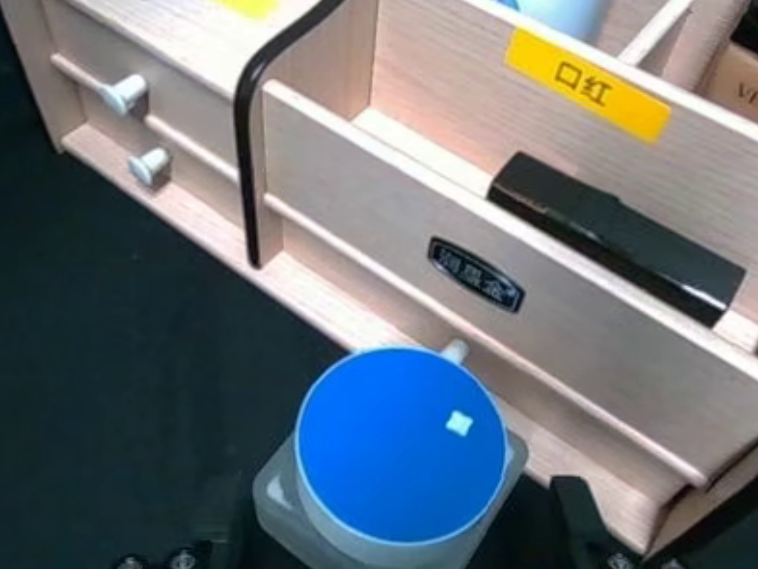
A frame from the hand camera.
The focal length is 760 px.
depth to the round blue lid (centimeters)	19.2
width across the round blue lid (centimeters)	5.3
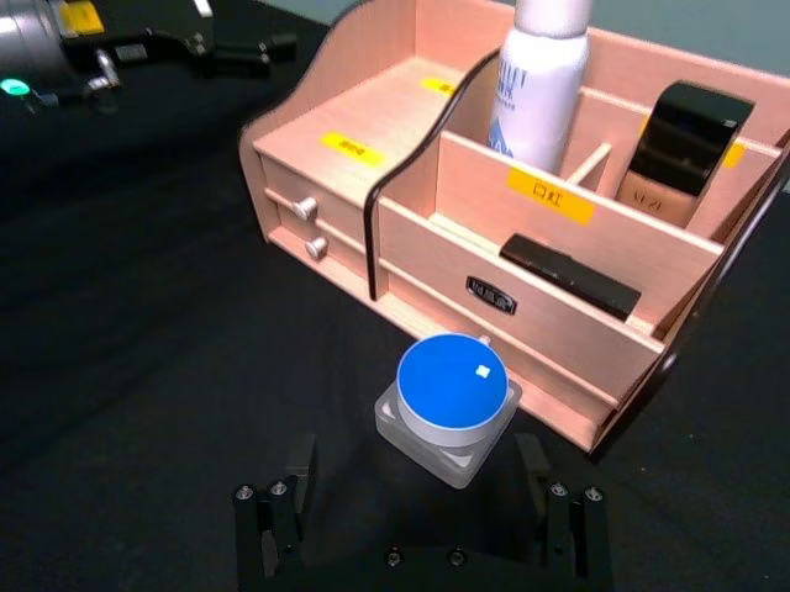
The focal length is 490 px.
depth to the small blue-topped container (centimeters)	22.6
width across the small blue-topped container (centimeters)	6.1
